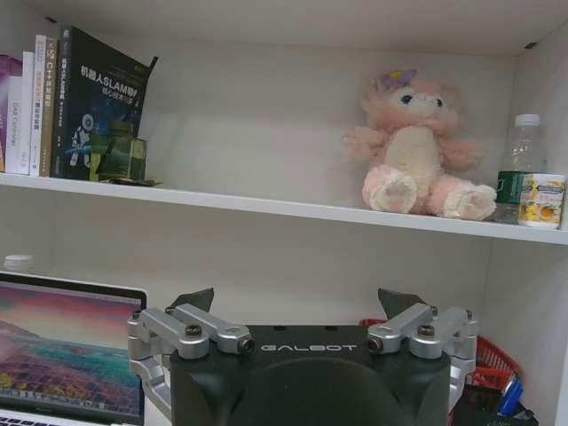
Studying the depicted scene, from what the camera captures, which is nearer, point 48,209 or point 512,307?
point 512,307

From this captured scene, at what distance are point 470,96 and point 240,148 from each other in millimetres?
478

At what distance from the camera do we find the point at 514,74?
0.673m

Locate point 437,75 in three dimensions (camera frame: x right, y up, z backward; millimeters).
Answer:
(318, 280, -690)

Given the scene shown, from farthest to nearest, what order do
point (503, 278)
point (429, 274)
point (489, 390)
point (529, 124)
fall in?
1. point (429, 274)
2. point (503, 278)
3. point (529, 124)
4. point (489, 390)

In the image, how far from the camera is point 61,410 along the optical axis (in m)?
0.487

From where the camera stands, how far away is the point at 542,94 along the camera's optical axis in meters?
0.583

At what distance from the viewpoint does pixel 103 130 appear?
671 mm

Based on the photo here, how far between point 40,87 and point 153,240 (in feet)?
1.180

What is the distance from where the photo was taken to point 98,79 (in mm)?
643

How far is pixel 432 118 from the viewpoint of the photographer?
0.594 meters

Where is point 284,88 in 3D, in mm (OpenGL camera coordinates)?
(11, 267, -727)

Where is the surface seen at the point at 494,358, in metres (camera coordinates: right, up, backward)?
(0.392, -0.259, -0.624)

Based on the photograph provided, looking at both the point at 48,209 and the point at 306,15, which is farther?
the point at 48,209

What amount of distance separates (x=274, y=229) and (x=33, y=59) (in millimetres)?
532

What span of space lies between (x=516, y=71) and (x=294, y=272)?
0.596 m

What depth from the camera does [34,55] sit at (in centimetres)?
58.8

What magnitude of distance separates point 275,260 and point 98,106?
46.2 centimetres

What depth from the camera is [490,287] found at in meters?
0.683

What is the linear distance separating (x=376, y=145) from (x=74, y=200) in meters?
0.677

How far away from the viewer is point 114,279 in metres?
0.797

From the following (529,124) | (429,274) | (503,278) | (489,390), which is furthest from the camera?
(429,274)

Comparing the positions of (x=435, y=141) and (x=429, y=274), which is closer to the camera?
(x=435, y=141)
